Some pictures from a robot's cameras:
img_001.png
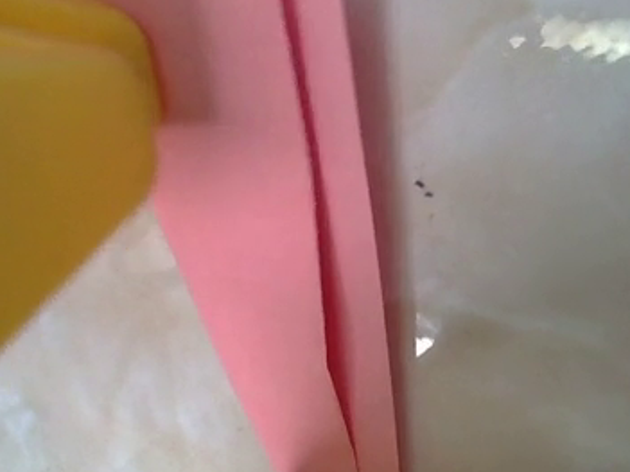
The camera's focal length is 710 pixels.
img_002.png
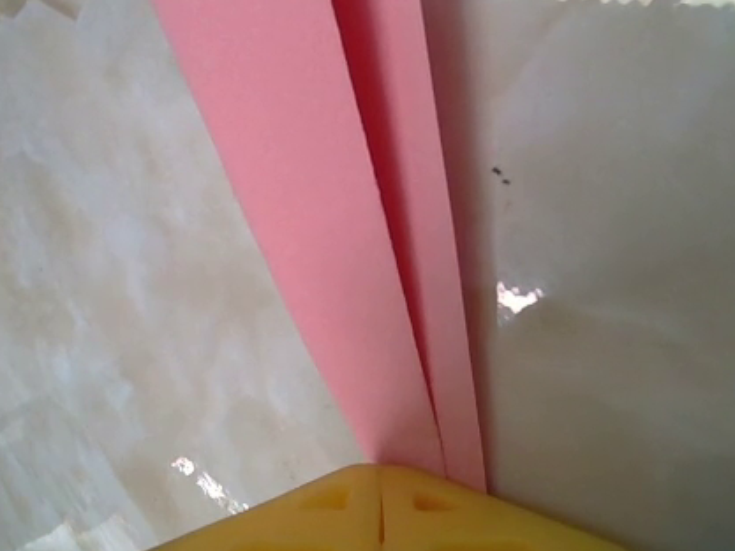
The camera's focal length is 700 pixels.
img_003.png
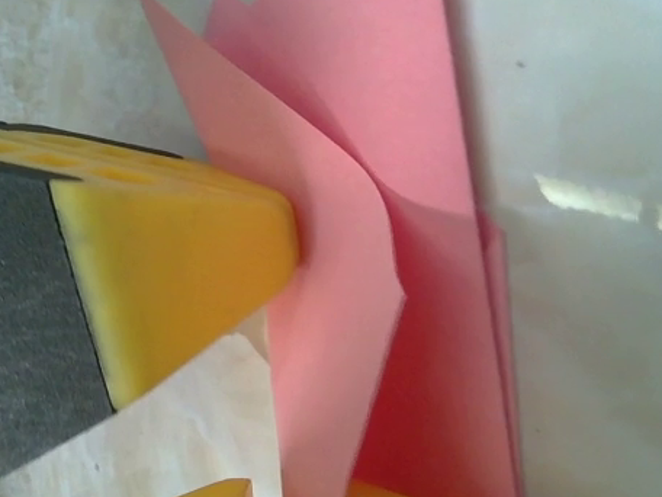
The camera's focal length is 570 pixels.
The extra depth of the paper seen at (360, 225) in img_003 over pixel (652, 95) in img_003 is 24 mm.
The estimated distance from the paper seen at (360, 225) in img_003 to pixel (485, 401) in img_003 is 32 mm.
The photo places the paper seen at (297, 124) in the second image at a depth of 84 mm.
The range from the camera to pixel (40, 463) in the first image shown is 142 mm.
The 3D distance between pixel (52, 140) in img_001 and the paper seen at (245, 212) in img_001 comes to 26 mm.
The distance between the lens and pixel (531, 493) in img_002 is 78 mm.
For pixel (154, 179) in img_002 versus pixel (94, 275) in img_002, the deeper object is pixel (94, 275) in img_002.
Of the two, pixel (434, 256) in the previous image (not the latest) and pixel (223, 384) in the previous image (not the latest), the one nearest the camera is pixel (434, 256) in the previous image (not the latest).
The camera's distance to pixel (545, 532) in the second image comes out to 72 mm.
